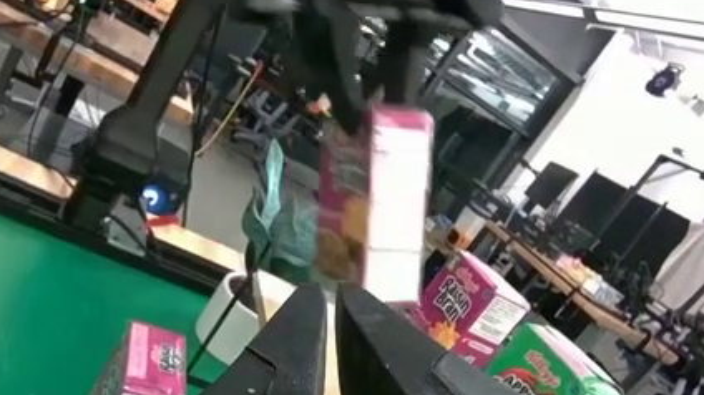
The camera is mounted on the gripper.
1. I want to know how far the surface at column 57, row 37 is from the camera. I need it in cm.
148.3 centimeters, roughly.
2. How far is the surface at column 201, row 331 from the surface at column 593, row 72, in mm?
~5579 millimeters
